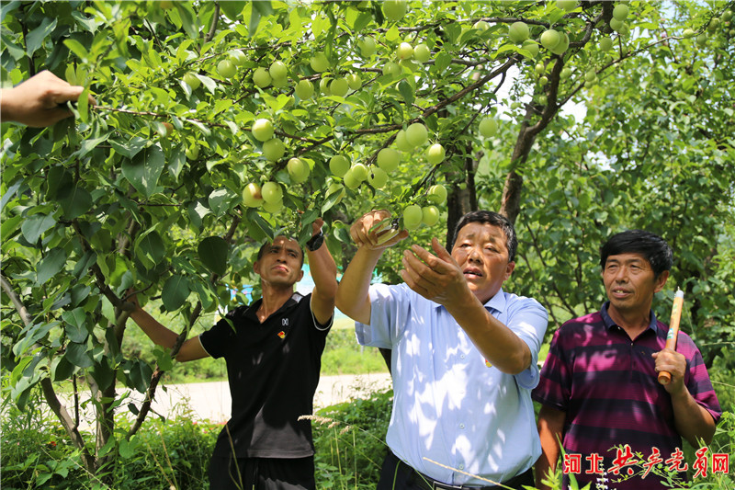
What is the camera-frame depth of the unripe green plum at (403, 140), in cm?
131.8
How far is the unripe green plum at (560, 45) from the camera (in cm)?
155.9
